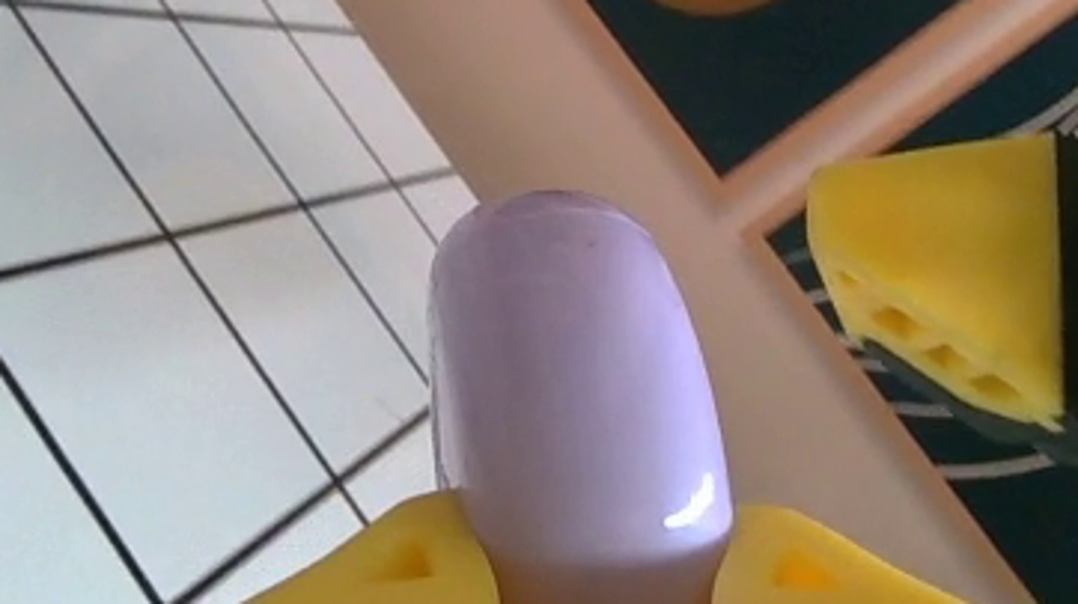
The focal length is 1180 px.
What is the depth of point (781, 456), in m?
0.726
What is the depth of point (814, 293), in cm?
72.0
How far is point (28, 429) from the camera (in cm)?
29.3
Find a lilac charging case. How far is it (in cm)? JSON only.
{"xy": [573, 468], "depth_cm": 8.0}
